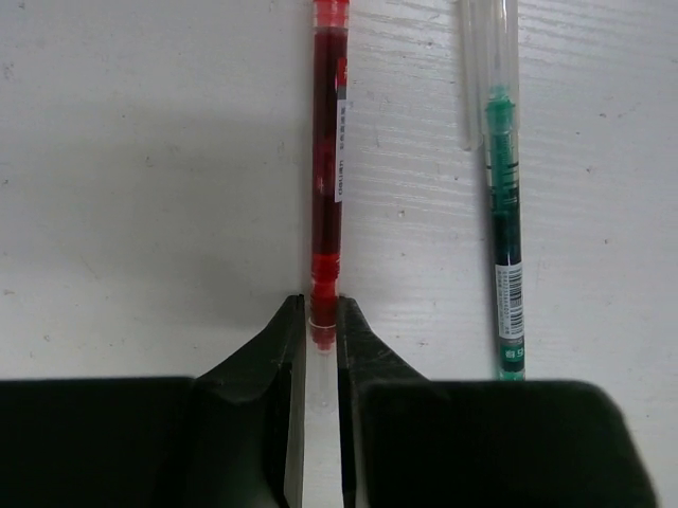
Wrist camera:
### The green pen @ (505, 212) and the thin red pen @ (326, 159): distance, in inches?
Straight line: 2.3 in.

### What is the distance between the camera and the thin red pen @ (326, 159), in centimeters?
Close to 12.8 cm.

